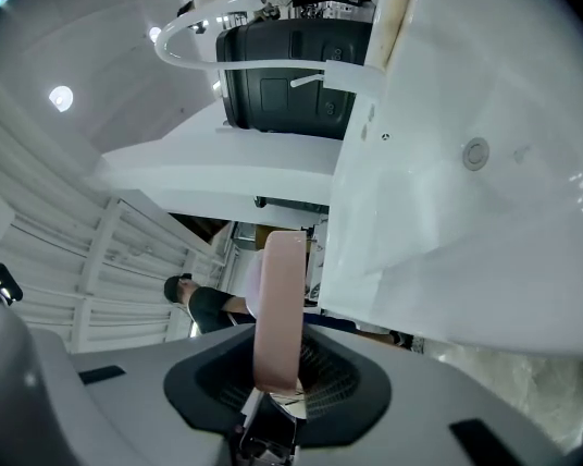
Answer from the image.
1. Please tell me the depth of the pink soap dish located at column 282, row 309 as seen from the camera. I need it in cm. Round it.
Approx. 8 cm.
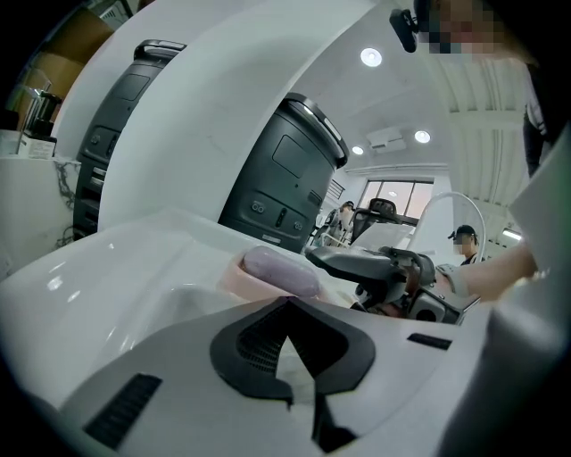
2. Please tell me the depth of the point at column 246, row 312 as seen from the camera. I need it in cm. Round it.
Approx. 8 cm.
